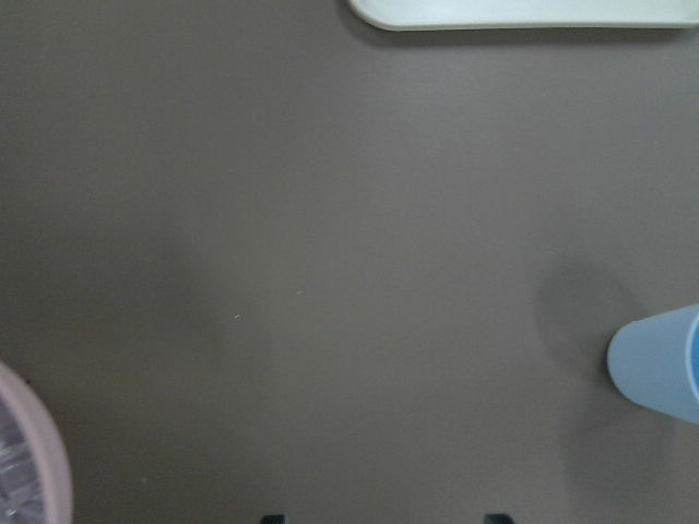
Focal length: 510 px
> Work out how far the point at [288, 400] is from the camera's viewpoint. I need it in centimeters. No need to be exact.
~31 cm
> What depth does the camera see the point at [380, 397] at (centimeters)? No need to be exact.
~32 cm
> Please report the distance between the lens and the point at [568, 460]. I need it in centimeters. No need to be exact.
~33 cm
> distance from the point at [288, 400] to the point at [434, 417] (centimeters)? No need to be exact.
~9 cm
